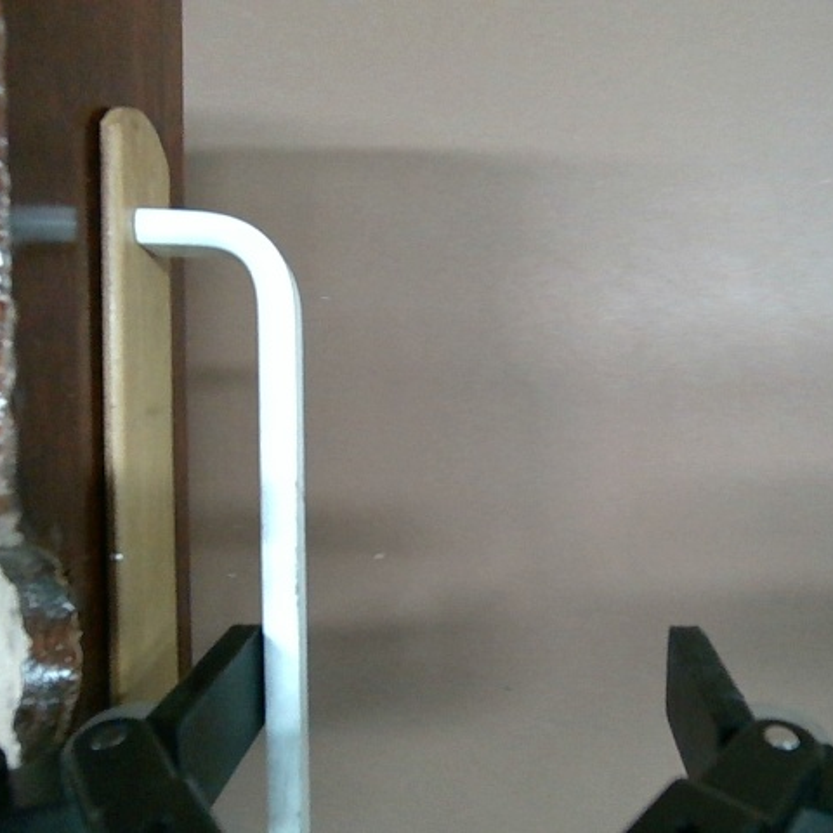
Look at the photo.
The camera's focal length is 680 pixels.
**Question:** what move, relative to the hand itself, reaches the handle at pixel column 282, row 502
[A] 36 millimeters right; 49 millimeters up; 25 millimeters back [B] 36 millimeters right; 49 millimeters down; 25 millimeters back [C] 36 millimeters left; 49 millimeters down; 25 millimeters back [D] 36 millimeters left; 49 millimeters up; 25 millimeters back
**Answer:** [D] 36 millimeters left; 49 millimeters up; 25 millimeters back

